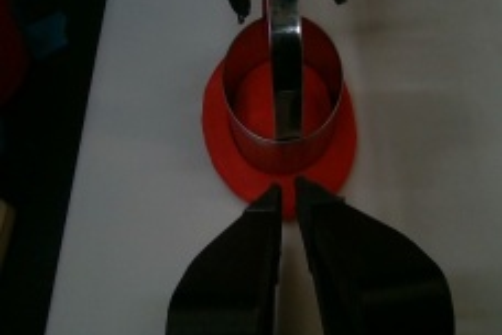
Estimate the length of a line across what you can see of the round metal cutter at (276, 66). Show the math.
Actual span ≈ 5.2 cm
Edge pixels: (223, 66), (340, 66)
Apparent span = 340 − 223 = 117 px
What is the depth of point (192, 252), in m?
0.16
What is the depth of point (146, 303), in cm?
15.0
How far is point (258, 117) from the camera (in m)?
0.15
